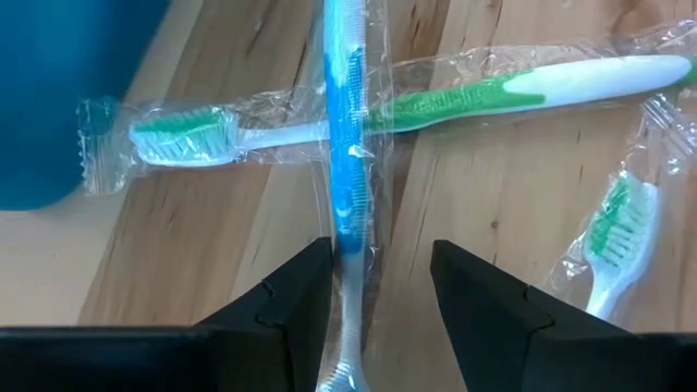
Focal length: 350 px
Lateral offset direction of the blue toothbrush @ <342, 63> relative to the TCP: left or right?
My answer: left.
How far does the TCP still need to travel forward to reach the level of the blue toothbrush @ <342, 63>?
Estimated 1.2 centimetres.
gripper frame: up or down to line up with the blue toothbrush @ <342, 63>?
It's up.
